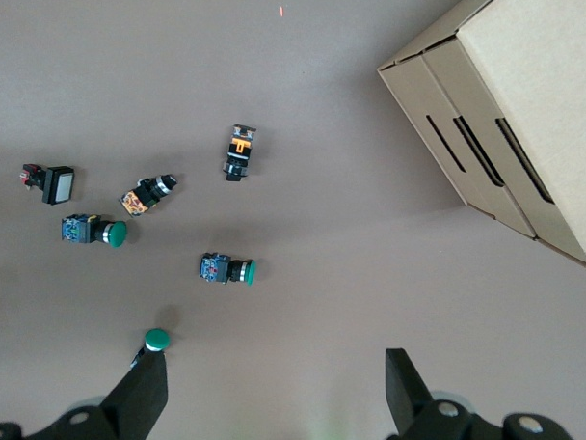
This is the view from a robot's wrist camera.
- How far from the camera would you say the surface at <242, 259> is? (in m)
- 0.575 metres
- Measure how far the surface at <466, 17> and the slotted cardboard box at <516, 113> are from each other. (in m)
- 0.079 metres
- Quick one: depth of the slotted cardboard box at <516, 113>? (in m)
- 0.277 metres
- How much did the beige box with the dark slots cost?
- The photo doesn't show what the box cost, so I can't tell.
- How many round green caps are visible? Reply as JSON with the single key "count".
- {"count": 3}
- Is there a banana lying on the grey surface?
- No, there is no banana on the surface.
